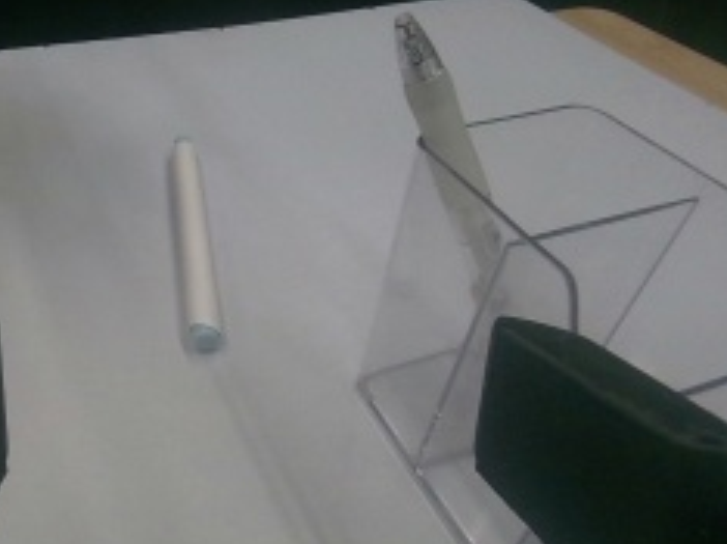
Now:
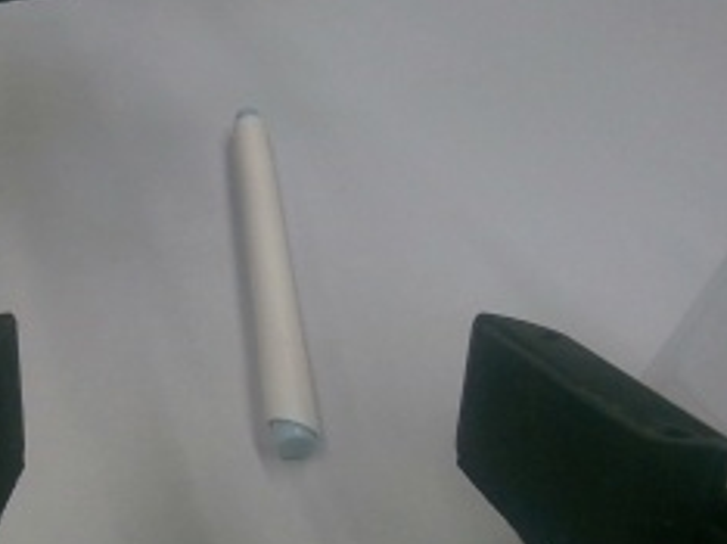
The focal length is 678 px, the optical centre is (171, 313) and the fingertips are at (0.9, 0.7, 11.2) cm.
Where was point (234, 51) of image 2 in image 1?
[174, 95]
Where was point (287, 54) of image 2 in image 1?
[213, 99]
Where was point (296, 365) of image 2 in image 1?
[208, 292]
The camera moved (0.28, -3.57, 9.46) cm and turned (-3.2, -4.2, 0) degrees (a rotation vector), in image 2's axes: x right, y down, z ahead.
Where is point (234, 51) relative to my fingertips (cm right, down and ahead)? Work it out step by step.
In image 1: (174, 95)
Lens distortion: small, but the parallax is too slight for a reliable depth
Depth ≈ 31.7 cm
Right of the camera = (x − centre x) × depth / focal length = (234 − 171) × 31.7 / 678 = 2.9 cm
Down from the camera = (y − centre y) × depth / focal length = (51 − 313) × 31.7 / 678 = -12.2 cm
From the fingertips = (right, down, depth) − fingertips = (2.9, -12.2, 31.7) − (0.9, 0.7, 11.2) = (2.0, -12.9, 20.5) cm
Is that point where the fingertips would close? no
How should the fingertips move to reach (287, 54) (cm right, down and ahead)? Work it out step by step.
In image 1: (213, 99)
Lens distortion: small
Without the rotation = (213, 99) rotated by (3.2, 4.2, 0) degrees = (265, 55)
Parallax in x = 265 − 287 = -22 px
Pixels from centre = 265 − 171 = 94 px
Depth = (focal length × move right − pixels from centre × move ahead) / parallax = (678 × 0.28 − 94 × 9.46) / (-22) = (189.84 − 889.24) / (-22) = -699.4 / (-22) = 31.8 cm
Right of the camera = (x − centre x) × depth / focal length = (287 − 171) × 31.8 / 678 = 5.4 cm
Down from the camera = (y − centre y) × depth / focal length = (54 − 313) × 31.8 / 678 = -12.1 cm
From the fingertips = (right, down, depth) − fingertips = (5.4, -12.1, 31.8) − (0.9, 0.7, 11.2) = (4.5, -12.8, 20.6) cm
Is that point where the fingertips would close? no
